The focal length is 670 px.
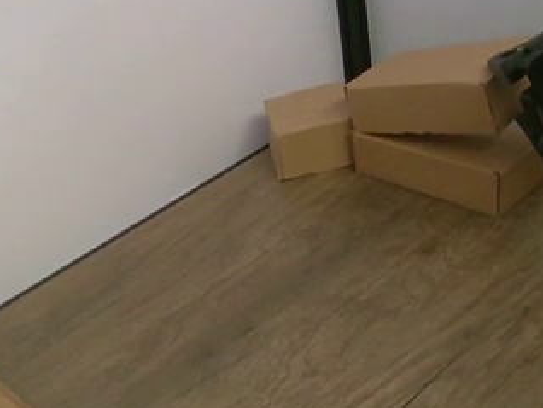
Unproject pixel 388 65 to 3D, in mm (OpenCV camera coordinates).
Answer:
(125, -150, 763)

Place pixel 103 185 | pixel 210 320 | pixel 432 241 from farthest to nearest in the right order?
1. pixel 103 185
2. pixel 432 241
3. pixel 210 320

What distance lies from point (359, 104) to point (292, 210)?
13.5 centimetres

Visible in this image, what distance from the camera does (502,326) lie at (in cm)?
55.0

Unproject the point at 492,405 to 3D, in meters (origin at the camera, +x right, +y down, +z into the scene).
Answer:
(0.155, 0.143, 0.486)

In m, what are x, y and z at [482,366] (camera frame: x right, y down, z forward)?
(0.157, 0.123, 0.520)

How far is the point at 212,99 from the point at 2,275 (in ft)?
1.117

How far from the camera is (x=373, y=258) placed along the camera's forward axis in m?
0.655

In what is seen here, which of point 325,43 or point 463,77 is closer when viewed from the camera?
point 463,77

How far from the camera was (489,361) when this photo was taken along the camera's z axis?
20.55 inches

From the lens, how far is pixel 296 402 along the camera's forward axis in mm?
514

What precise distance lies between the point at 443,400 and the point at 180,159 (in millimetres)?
469

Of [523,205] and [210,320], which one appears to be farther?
[523,205]

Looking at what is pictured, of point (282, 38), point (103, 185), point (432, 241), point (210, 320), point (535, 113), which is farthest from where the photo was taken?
point (282, 38)

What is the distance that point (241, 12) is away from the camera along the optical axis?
0.858 m

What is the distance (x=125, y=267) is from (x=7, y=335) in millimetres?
143

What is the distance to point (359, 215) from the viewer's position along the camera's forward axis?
721 mm

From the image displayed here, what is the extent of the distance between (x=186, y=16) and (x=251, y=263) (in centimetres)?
31.9

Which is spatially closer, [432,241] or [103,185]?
[432,241]

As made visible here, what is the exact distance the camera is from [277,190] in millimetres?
797

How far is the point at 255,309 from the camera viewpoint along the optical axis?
0.616 m

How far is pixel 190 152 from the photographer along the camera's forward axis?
854 millimetres

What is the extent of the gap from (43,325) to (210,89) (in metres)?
0.369
